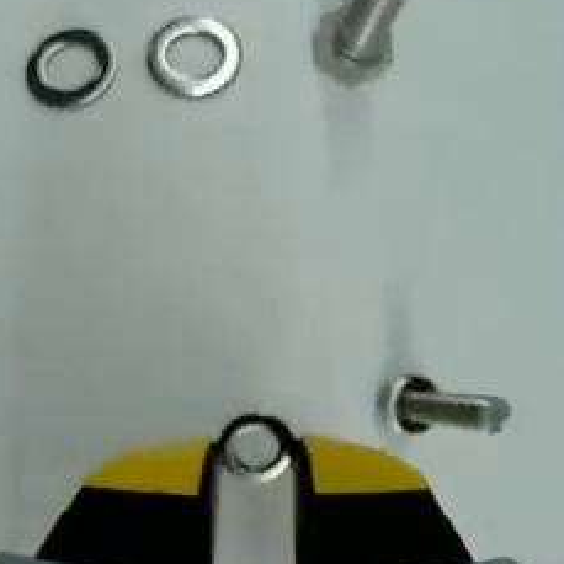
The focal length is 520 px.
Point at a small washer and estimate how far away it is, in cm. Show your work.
Location: (208, 28)
Endpoints: (149, 57), (240, 57)
Apparent span = 240 - 149 = 91 px
True span ≈ 3.4 cm
Distance = focal length · true span / apparent span = 520 · 3.4 / 91 = 19.4 cm
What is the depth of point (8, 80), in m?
0.18
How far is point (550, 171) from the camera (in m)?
0.19
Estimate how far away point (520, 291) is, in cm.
17.7
